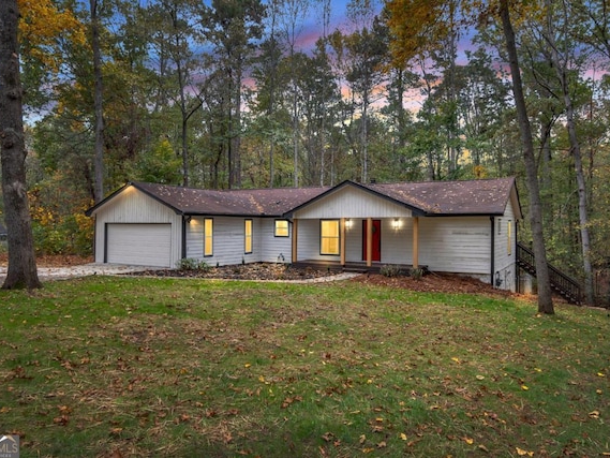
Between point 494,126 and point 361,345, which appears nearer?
point 361,345

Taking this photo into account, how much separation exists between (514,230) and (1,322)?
67.5 ft

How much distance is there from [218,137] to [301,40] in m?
9.44

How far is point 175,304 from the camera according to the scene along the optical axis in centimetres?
852

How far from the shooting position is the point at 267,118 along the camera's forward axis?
89.9ft

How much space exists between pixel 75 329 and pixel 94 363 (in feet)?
5.23

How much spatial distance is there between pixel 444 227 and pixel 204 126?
20957 mm

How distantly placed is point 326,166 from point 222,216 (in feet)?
68.9

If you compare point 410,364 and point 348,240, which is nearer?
point 410,364

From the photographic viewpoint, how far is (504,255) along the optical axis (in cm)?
1736

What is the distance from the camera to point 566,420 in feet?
14.3

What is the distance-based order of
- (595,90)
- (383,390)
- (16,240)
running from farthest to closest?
(595,90) > (16,240) > (383,390)

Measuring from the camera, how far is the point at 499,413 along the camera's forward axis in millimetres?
4382

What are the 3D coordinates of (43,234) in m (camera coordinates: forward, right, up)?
(20.87, -14.33, -0.29)

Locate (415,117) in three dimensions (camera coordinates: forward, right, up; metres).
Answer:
(30.39, 8.54, 8.65)

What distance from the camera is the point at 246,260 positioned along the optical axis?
18643 mm

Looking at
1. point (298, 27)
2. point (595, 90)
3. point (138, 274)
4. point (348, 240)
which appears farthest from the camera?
point (298, 27)

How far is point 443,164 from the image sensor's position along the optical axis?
27.2m

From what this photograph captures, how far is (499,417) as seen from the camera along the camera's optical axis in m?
4.28

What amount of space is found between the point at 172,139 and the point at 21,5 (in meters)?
17.1

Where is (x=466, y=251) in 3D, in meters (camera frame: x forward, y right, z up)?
(15.55, 6.39, -0.89)

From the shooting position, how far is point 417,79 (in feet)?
95.2

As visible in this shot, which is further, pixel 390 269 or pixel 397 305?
pixel 390 269
